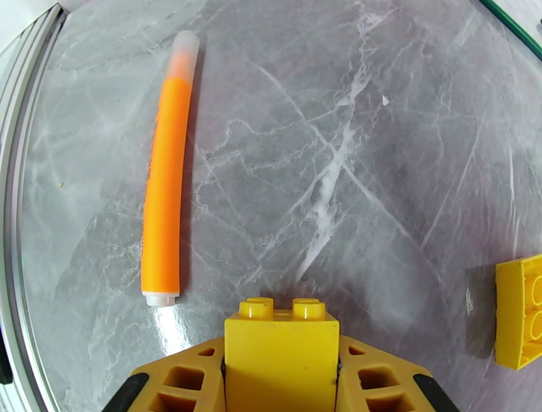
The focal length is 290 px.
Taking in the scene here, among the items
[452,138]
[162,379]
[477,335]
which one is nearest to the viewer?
[162,379]

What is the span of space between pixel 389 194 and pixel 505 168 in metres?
0.07

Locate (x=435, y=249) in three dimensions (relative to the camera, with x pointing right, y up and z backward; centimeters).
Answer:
(6.6, -1.7, -10.5)

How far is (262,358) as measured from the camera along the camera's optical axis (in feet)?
0.22

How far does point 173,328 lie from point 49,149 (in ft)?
0.44

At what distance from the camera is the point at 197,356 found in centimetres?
7.5

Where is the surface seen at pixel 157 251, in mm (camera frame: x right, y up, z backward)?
(-44, -16, -96)

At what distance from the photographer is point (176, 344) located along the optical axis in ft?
0.33

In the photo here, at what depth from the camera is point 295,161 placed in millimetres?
117

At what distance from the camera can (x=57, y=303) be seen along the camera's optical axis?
10.6cm

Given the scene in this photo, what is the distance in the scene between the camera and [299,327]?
68mm

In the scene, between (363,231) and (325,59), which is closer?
(363,231)

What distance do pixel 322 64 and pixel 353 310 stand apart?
0.374 feet

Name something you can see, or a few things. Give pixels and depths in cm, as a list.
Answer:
- grey marbled table (352, 155): 11.6 cm
- yellow brick (282, 345): 6.6 cm

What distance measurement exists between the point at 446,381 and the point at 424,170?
0.10m

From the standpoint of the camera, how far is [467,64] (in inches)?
5.04

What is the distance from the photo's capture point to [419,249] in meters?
0.10
